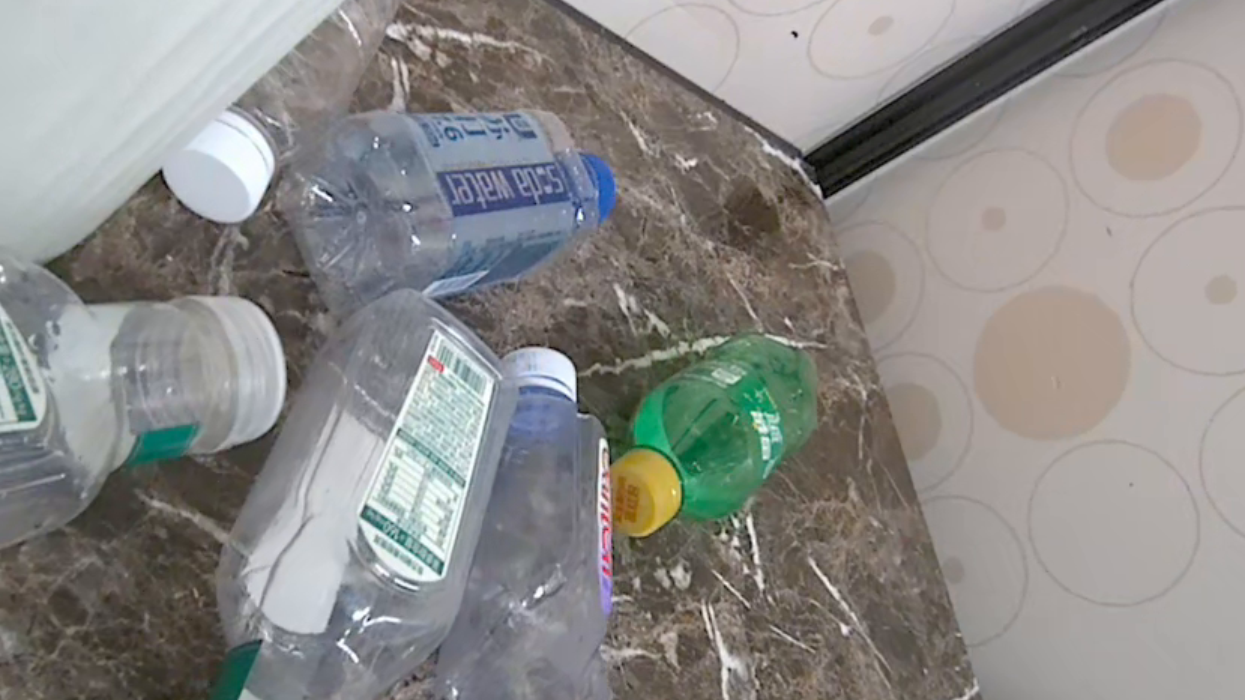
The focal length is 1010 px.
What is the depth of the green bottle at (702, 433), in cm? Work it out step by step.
Real size ≈ 6.1 cm
Opposite edges: (655, 387), (757, 487)
Size in the image = √((757 - 655)² + (487 - 387)²) = 143 px
Depth = focal length · real size / size in the image = 1010 · 6.1 / 143 = 43.1 cm
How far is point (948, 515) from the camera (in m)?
0.755
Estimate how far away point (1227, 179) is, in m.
0.660
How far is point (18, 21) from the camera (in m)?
0.166
